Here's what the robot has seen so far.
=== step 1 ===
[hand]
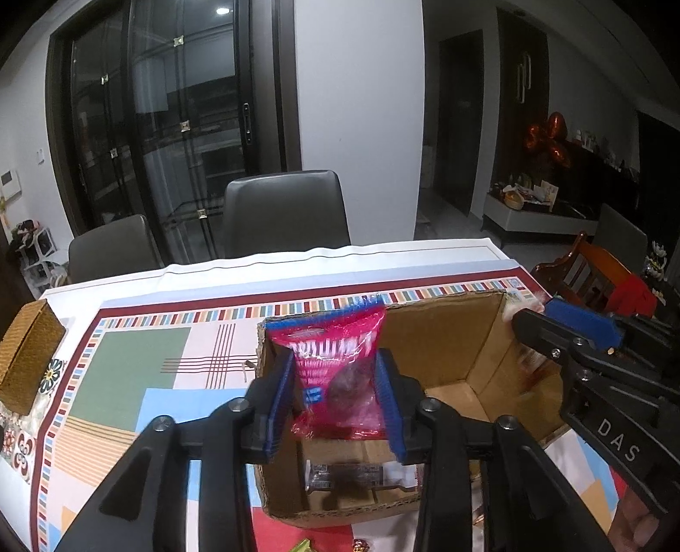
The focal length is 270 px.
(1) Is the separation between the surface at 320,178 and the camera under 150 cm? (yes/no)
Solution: Yes.
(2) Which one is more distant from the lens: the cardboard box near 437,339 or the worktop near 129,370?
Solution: The worktop.
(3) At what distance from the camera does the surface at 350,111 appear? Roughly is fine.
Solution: 104 cm.
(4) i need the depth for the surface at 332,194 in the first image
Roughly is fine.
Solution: 79 cm.
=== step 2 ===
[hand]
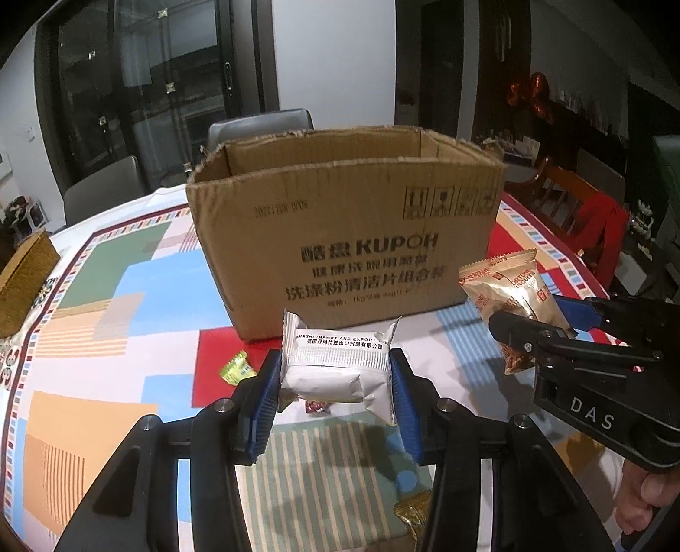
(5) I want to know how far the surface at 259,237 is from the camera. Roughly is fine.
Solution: 16 cm.
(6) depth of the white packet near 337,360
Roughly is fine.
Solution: 10 cm.
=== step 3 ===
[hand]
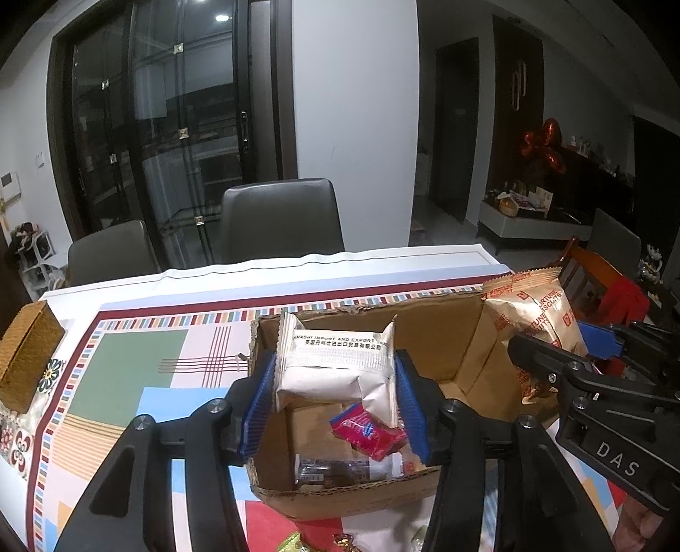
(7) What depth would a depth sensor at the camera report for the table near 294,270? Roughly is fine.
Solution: 55 cm.
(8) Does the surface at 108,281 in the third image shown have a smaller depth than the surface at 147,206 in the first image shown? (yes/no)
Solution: Yes.
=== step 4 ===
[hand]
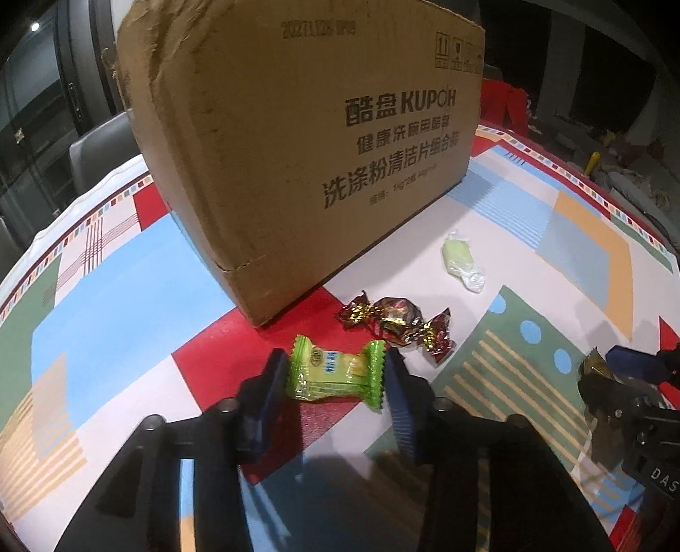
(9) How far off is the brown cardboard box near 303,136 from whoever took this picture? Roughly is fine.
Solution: 9 cm.
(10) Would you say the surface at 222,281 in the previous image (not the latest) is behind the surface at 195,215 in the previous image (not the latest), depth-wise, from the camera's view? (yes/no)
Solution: No.
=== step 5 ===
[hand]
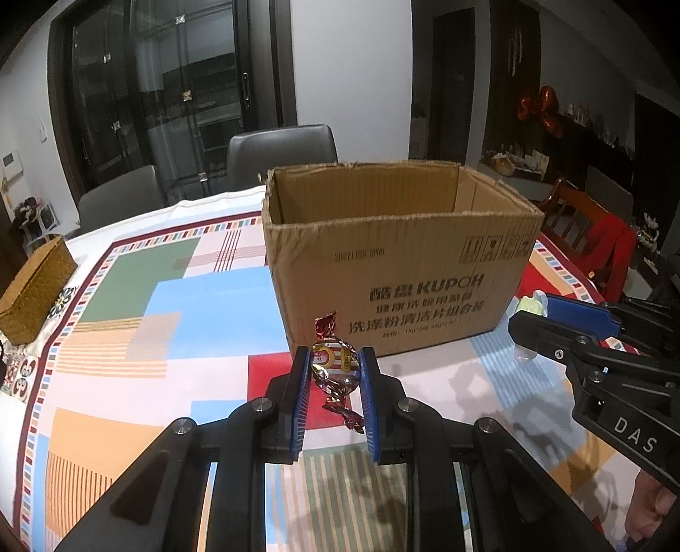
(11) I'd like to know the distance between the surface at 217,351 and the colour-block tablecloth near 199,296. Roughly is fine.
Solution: 10 cm.
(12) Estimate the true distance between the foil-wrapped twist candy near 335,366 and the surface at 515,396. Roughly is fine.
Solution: 23 cm.
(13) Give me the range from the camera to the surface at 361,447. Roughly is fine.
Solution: 19 cm.
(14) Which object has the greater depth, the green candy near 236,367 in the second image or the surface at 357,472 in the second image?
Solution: The green candy near 236,367 in the second image.
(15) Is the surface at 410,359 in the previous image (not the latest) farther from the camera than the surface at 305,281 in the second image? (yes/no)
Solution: No.
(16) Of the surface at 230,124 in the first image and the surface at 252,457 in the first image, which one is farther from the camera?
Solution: The surface at 230,124 in the first image.
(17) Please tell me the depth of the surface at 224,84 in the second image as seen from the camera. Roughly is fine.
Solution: 101 cm.
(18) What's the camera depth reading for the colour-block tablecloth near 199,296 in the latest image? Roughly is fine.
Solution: 33 cm.
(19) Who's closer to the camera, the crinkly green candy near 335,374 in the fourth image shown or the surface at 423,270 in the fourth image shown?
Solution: The crinkly green candy near 335,374 in the fourth image shown.
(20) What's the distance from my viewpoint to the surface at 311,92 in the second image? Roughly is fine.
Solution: 107 cm.
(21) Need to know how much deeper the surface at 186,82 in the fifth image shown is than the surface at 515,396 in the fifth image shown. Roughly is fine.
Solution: 75 cm.
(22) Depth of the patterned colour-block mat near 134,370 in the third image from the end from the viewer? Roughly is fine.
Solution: 32 cm.
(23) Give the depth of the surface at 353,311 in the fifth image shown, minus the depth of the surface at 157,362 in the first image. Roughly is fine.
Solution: -12 cm.
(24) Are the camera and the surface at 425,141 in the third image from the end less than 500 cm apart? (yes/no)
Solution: Yes.
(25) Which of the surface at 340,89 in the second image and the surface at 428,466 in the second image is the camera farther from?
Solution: The surface at 340,89 in the second image.
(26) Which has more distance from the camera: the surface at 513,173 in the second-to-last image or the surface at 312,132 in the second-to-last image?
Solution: The surface at 513,173 in the second-to-last image.
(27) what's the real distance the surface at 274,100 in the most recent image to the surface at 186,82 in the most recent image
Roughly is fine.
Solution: 52 cm.
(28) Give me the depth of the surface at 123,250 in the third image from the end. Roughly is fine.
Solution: 59 cm.
